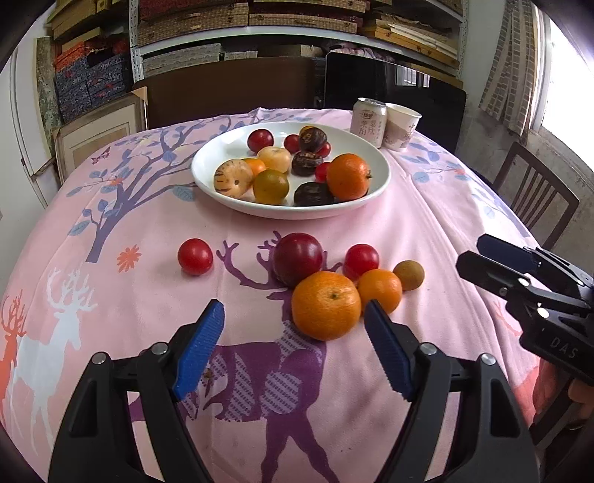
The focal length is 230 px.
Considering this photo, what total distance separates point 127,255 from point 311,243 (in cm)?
18.5

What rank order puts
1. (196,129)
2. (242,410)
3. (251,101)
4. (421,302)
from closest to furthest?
1. (242,410)
2. (421,302)
3. (196,129)
4. (251,101)

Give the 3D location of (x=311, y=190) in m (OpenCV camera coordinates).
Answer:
(0.018, -0.054, 0.221)

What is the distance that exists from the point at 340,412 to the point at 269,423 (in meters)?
0.04

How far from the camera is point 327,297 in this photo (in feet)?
0.44

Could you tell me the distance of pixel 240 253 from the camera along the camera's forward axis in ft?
0.66

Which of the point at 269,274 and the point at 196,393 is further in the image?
the point at 269,274

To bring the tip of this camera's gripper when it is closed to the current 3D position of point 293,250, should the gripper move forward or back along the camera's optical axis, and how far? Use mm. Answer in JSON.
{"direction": "forward", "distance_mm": 33}

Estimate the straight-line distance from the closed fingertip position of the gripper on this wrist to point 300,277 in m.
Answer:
0.04

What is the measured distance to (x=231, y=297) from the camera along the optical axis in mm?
171

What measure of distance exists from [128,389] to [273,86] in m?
1.15

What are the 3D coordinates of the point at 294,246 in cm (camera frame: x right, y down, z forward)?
(0.1, 0.1, 16.4)

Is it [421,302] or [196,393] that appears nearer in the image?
[196,393]

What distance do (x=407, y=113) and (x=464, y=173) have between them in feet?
0.52

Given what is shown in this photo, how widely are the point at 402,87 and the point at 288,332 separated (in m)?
1.26

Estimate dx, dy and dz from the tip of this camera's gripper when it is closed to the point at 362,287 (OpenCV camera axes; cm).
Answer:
(4.9, -0.5, 2.5)

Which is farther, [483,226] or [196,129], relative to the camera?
[196,129]

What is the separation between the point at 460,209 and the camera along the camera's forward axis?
264mm

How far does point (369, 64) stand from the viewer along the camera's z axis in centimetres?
78.4

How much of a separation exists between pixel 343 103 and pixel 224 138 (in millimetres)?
869

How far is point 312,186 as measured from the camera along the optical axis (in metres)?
0.23

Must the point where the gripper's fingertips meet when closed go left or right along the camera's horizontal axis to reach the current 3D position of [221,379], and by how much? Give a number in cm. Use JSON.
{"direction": "left", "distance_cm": 4.8}

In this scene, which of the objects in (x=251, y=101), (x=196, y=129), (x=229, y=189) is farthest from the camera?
(x=251, y=101)

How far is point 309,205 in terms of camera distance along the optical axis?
8.37 inches

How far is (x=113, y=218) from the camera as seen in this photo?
0.23m

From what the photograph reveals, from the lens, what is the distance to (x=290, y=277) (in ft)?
0.55

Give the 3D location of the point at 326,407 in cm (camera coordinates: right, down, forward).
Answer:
(2.1, 10.5, 11.9)
